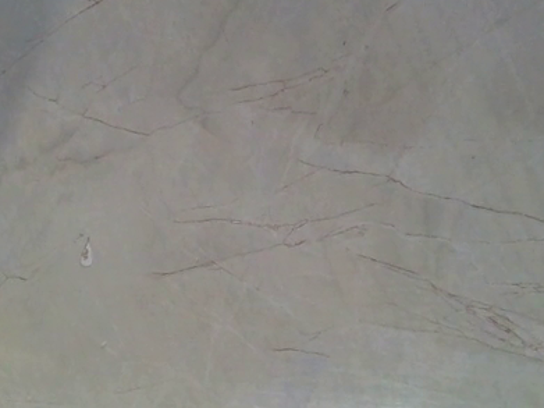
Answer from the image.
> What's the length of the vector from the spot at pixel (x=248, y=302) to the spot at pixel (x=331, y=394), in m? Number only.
0.039
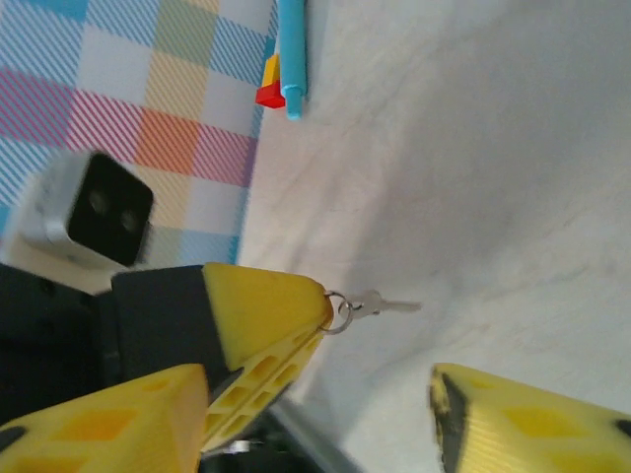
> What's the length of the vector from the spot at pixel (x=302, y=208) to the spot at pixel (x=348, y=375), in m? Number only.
0.198
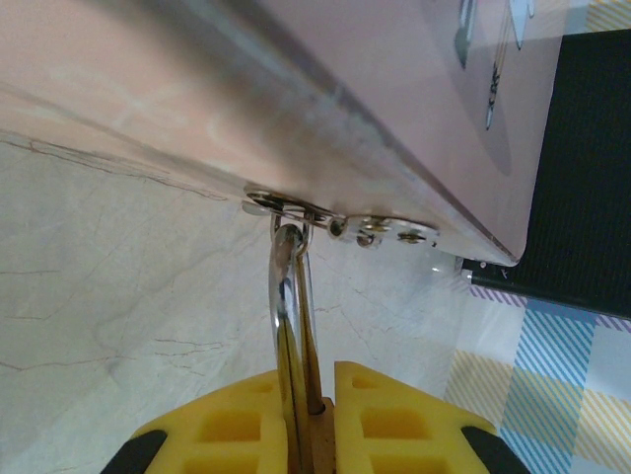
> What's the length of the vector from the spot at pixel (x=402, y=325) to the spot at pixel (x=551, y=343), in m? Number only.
0.362
